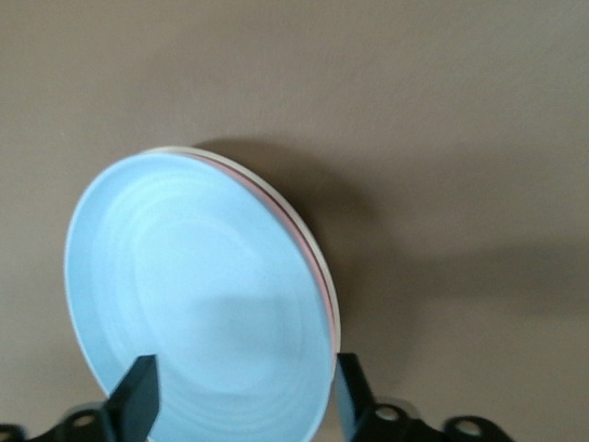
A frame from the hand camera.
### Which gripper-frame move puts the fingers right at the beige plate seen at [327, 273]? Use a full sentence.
Seen from the gripper's frame, the fingertips reach the beige plate seen at [327, 273] by moving 39 mm to the right, 25 mm up and 55 mm forward.

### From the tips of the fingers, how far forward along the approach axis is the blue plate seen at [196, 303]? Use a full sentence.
The blue plate seen at [196, 303] lies ahead of the gripper tips, along the gripper axis, by 94 mm.

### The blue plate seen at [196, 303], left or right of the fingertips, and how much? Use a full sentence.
To be in line with the blue plate seen at [196, 303], the fingertips should slide 36 mm to the left.

